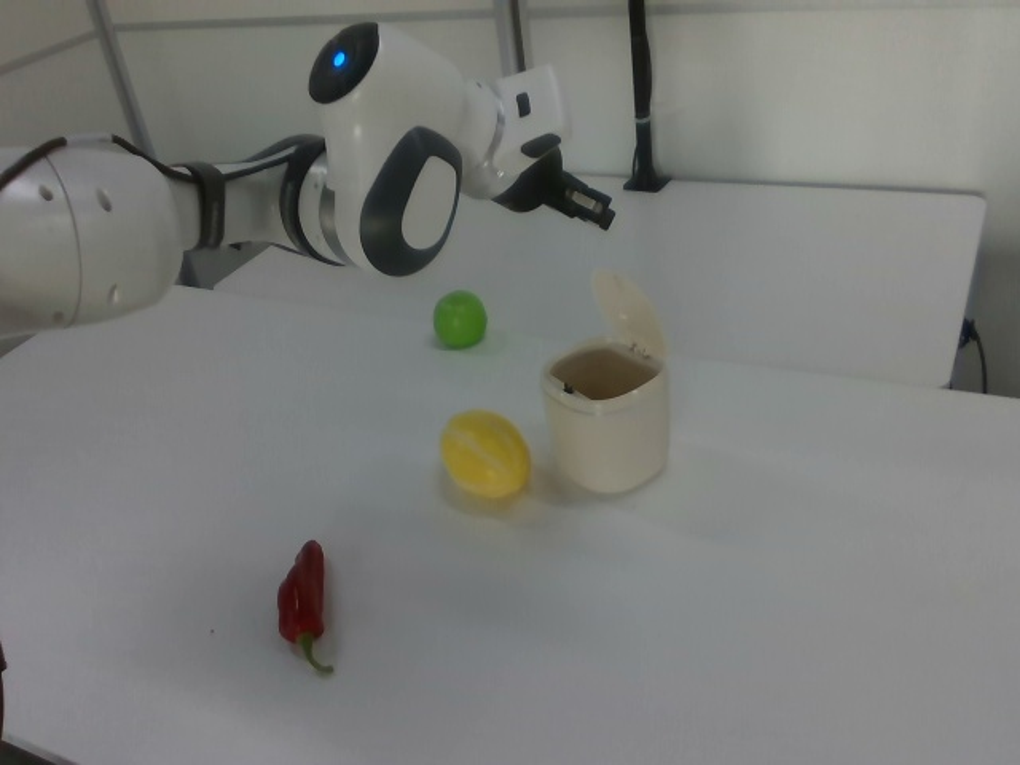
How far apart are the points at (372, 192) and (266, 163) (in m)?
0.121
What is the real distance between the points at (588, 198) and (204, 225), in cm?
33.8
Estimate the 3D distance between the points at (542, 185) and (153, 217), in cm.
37.0
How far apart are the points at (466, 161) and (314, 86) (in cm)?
13.2
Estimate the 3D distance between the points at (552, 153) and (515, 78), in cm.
7.9
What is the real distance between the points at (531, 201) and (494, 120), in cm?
9.9
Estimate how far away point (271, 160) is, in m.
0.781
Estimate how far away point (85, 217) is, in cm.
54.5
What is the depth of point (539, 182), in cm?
84.4
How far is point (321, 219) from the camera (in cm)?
74.1
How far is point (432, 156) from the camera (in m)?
0.721
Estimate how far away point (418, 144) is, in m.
0.717
